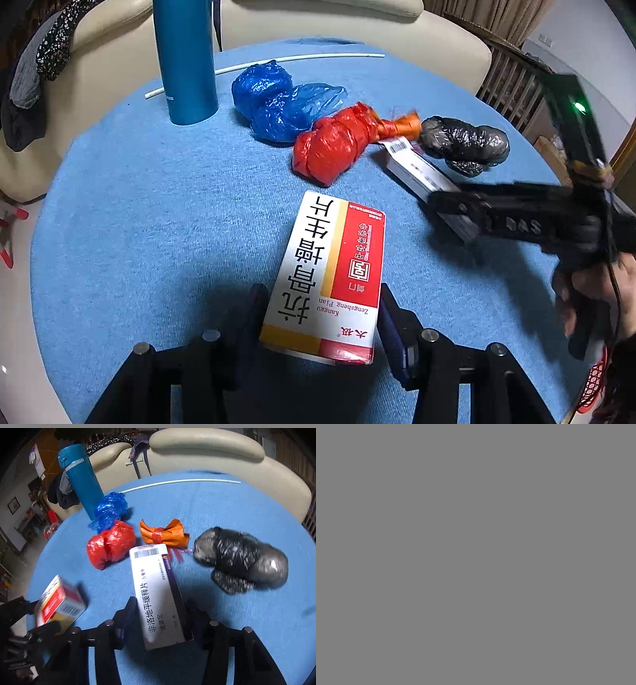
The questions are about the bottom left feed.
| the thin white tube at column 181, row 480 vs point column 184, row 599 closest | point column 184, row 599 |
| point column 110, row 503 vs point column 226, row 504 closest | point column 110, row 503 |
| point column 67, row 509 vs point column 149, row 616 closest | point column 149, row 616 |
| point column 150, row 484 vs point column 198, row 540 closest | point column 198, row 540 |
